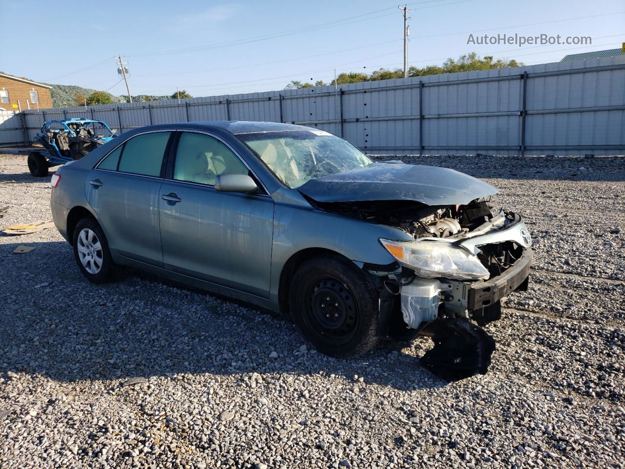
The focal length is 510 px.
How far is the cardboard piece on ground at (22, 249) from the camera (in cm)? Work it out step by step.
Edges: (13, 249), (34, 249)
Real size ≈ 28.0 cm
Size in pixels = 34 − 13 = 21 px
Distance = focal length × real size / size in pixels = 510 × 28.0 / 21 = 680.0 cm
